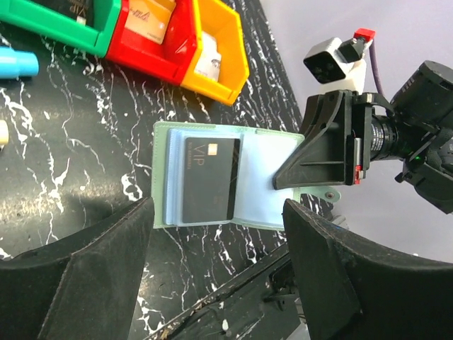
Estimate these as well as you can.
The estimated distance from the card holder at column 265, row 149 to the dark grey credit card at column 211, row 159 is 6 cm.
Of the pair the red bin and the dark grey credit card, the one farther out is the red bin.
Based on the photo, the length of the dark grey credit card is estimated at 8 cm.
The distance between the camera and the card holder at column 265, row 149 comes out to 28 cm.
